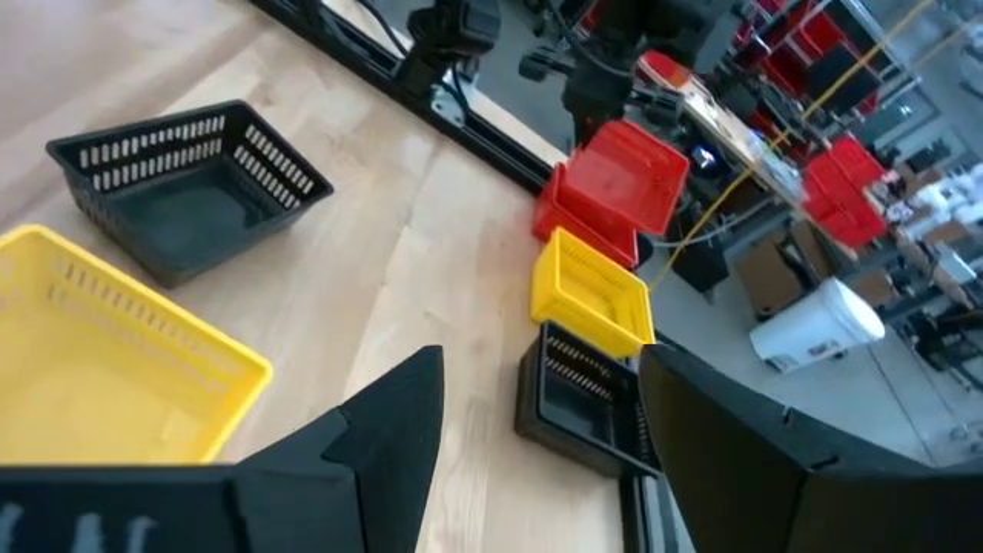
Gripper direction (vertical, image) to get away from the yellow basket at 131,386: up.
The black basket at 192,182 is the target; the vertical direction the yellow basket at 131,386 needs to travel in the image is up.
Best lateral move for the gripper to line up with the black basket at 192,182: left.
In the image, the sideways direction toward the yellow basket at 131,386 for the gripper is left.
